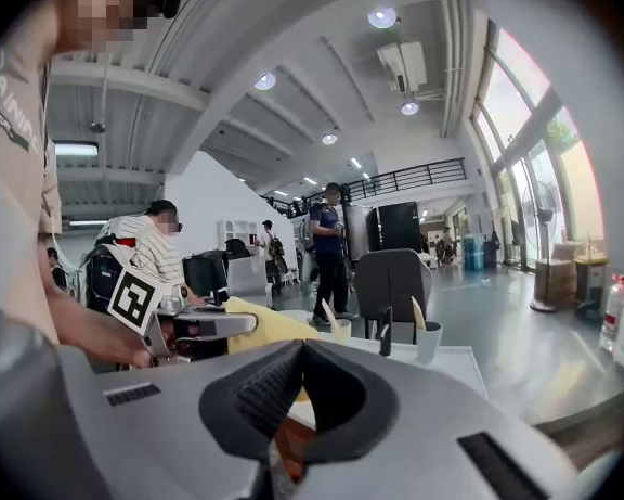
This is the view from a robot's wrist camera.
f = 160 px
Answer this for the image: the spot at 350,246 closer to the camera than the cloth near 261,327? No
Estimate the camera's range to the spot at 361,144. 5.80 metres
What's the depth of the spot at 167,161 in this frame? 1.91 metres
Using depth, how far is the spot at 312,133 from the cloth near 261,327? 7.70 metres
